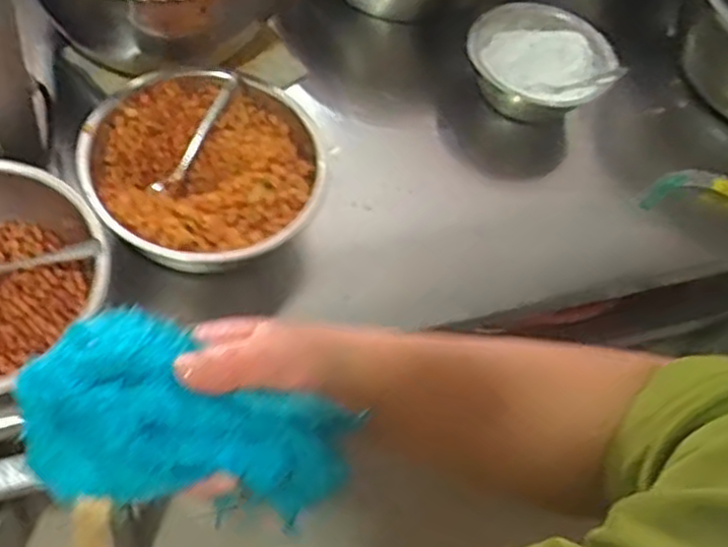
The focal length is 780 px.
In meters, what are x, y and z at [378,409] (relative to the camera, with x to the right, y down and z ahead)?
(0.006, 0.072, 0.427)

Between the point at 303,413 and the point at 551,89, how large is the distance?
613mm

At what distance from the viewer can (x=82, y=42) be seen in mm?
750

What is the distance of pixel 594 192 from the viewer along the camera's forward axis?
0.940m

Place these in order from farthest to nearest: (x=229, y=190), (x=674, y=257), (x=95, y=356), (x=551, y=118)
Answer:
(x=674, y=257), (x=551, y=118), (x=229, y=190), (x=95, y=356)

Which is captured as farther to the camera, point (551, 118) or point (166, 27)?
point (551, 118)

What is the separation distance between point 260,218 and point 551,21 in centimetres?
41.6

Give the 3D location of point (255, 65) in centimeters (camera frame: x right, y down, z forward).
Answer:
(-11.8, -22.4, 83.5)

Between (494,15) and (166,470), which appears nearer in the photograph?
(166,470)

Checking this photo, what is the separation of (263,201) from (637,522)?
0.450 meters

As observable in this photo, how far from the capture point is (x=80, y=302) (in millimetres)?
618

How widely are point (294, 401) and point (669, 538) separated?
6.14 inches

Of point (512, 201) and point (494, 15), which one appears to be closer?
point (494, 15)

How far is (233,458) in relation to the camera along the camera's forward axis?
0.346m

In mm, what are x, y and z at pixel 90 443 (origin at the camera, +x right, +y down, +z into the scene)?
(-115, 72, 315)

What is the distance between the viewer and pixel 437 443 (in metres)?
0.434

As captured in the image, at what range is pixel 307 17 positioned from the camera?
924mm

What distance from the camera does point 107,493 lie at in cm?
32.5

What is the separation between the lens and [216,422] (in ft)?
1.105

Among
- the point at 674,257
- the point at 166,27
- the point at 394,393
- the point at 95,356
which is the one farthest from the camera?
the point at 674,257

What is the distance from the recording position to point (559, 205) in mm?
975

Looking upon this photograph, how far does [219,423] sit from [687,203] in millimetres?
686

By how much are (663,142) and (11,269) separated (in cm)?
69.8
